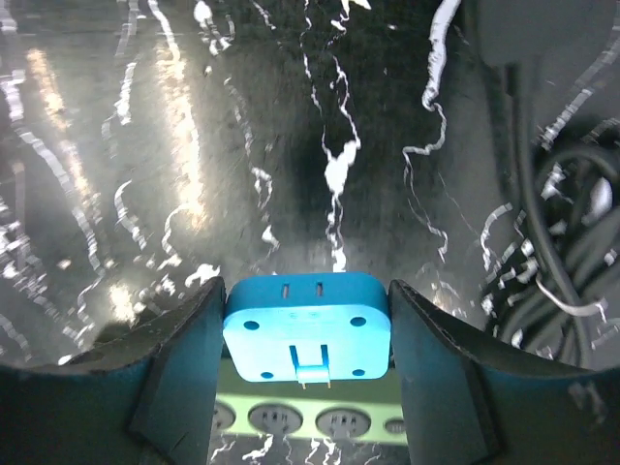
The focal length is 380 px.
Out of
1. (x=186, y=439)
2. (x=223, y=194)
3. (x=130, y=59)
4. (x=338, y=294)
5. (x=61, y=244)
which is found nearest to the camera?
(x=186, y=439)

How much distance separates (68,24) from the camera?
149mm

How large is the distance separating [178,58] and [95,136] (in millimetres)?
57

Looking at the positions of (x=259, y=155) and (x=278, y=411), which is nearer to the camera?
(x=259, y=155)

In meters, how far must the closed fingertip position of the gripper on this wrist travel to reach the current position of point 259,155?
0.068

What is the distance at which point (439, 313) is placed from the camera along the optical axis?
0.106m

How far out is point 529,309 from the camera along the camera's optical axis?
200mm

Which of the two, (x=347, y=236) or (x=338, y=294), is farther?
(x=347, y=236)

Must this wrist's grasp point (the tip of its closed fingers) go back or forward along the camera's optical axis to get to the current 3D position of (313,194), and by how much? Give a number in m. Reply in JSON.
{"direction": "forward", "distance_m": 0.038}

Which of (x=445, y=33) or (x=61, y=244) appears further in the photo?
(x=61, y=244)

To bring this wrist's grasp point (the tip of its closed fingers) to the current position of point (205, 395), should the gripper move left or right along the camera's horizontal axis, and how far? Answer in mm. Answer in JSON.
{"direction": "left", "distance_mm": 30}

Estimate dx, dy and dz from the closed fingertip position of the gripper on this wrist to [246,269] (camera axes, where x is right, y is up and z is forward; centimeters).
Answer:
(-3.7, 0.0, 6.7)

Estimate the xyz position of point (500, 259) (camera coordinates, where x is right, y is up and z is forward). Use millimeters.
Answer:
(101, -12, 205)

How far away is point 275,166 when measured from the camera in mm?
180

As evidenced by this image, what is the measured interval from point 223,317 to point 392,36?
125 mm

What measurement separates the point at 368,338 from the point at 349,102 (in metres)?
0.098

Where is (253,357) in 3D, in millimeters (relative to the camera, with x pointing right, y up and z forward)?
(-25, -50, 156)

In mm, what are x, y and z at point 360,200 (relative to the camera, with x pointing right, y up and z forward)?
(23, 18, 188)

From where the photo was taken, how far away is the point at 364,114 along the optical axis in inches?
6.49

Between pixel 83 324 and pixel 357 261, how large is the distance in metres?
0.185

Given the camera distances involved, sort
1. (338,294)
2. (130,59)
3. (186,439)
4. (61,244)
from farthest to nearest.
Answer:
1. (61,244)
2. (130,59)
3. (338,294)
4. (186,439)

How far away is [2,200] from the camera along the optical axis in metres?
0.196

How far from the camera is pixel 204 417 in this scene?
11.2 centimetres

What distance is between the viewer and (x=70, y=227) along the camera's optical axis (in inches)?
8.03

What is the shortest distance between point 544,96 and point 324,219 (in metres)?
0.111

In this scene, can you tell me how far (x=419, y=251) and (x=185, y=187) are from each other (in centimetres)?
12.6

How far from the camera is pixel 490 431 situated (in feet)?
0.212
